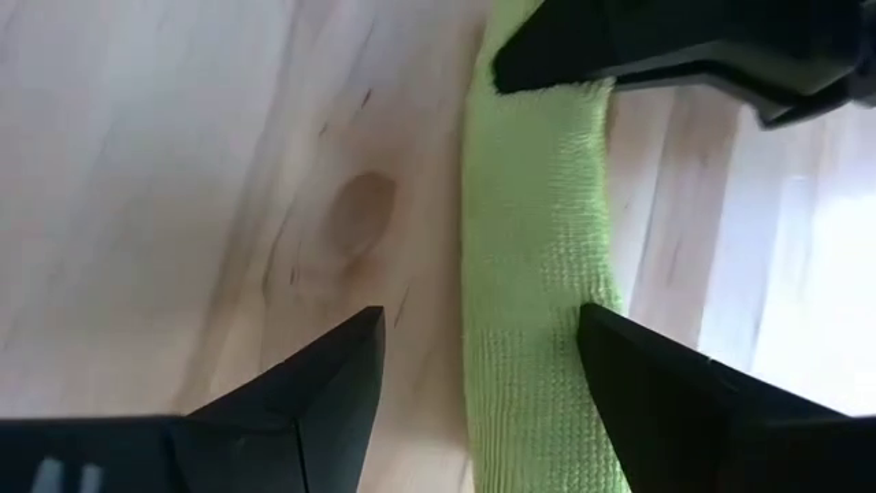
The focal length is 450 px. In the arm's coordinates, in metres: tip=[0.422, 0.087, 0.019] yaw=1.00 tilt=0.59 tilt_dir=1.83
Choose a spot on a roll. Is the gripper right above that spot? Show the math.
Roll: pixel (533, 274)
Going straight down, the gripper lands at: (438, 315)
Gap right in the image ≈ 0.015 m
Gap up in the image ≈ 0.012 m
Image right, in the arm's axes = (cos(yaw), sin(yaw)) = (cos(1.00), sin(1.00)) = (0.540, 0.841)
Image up, in the arm's axes = (-sin(yaw), cos(yaw)) = (-0.841, 0.540)
Move = gap right * image right + gap up * image up = 0.015 * (0.540, 0.841) + 0.012 * (-0.841, 0.540) = (-0.002, 0.019) m
Goal = tip + move = (0.422, 0.087) + (-0.002, 0.019) = (0.420, 0.106) m
Length of the move = sqrt((-0.002)^2 + 0.019^2) = 0.019 m
Lined up (within 0.02 m)? 0.019 < 0.02, so yes
